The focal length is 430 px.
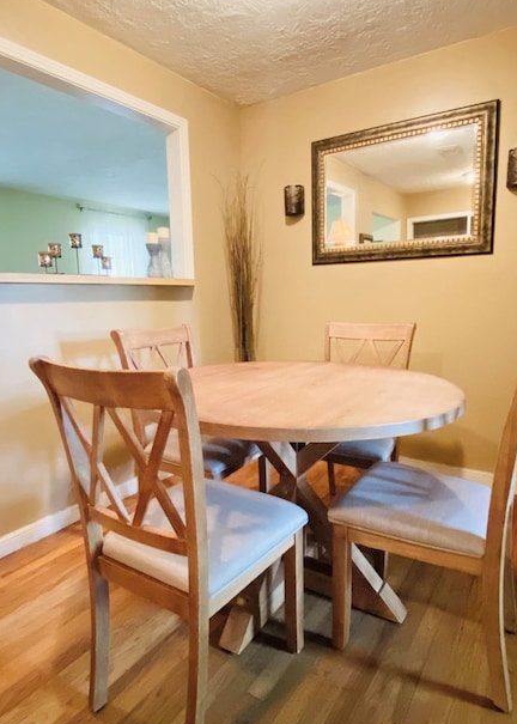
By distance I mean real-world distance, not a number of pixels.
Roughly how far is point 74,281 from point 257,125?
5.68 feet

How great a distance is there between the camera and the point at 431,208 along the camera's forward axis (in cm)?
232

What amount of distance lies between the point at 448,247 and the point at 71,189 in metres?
4.58

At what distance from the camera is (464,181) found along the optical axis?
2.22 m

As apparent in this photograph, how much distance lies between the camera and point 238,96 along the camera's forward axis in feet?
8.85

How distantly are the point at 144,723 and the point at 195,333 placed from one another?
1908 millimetres

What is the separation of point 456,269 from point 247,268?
127cm

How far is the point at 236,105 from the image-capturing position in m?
2.83

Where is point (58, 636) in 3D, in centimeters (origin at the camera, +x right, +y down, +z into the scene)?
(-65, 88, 139)

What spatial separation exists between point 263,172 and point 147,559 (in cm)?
255

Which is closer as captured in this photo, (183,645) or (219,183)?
(183,645)

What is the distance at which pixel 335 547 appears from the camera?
1285mm

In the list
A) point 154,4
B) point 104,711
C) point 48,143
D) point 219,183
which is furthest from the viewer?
point 48,143

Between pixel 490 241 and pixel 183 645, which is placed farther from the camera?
pixel 490 241

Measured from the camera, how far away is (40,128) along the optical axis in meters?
3.16

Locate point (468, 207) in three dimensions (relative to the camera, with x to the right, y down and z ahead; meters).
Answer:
(1.06, -0.79, 2.23)

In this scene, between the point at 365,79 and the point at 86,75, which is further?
the point at 365,79

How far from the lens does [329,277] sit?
2713mm

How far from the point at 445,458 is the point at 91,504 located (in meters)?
2.07

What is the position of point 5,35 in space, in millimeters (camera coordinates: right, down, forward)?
(-1006, -1299, 1624)

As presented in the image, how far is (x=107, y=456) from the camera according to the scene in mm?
2250

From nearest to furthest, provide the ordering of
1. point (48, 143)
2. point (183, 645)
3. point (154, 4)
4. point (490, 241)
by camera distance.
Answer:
point (183, 645)
point (154, 4)
point (490, 241)
point (48, 143)

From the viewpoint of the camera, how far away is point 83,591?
160 cm
